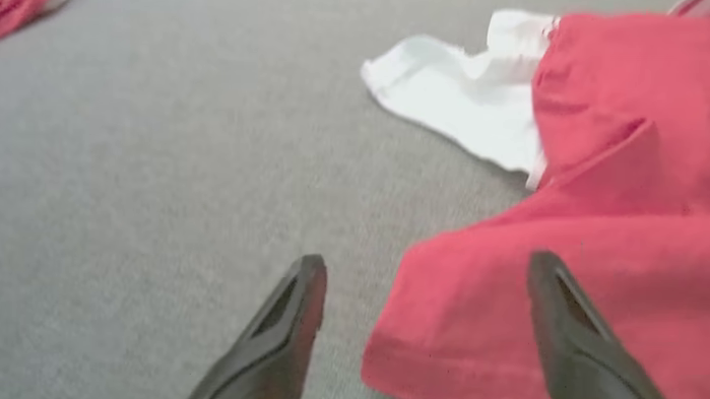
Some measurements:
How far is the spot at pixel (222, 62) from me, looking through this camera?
31.9 centimetres
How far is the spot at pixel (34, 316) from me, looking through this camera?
21.2 centimetres
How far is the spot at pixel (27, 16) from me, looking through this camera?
41.6 centimetres
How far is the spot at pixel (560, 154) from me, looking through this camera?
17.7 centimetres
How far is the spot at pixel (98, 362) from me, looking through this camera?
19.1 centimetres
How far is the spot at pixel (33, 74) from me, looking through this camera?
35.1 centimetres
